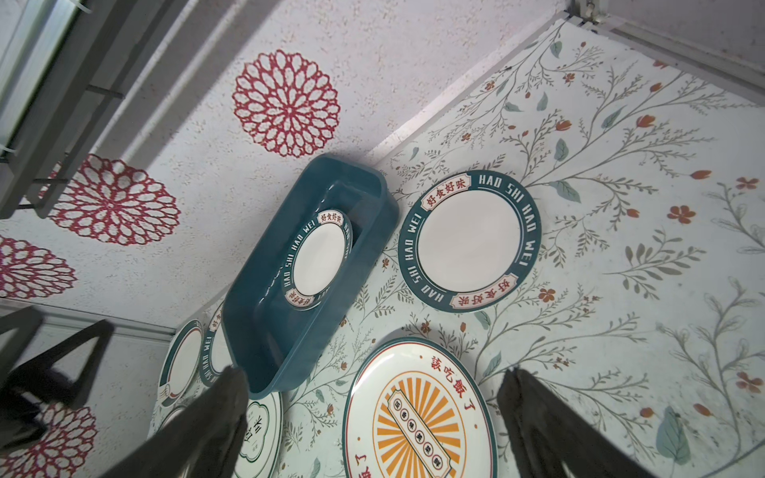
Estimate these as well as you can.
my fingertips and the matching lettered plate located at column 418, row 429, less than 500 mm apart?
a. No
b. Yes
b
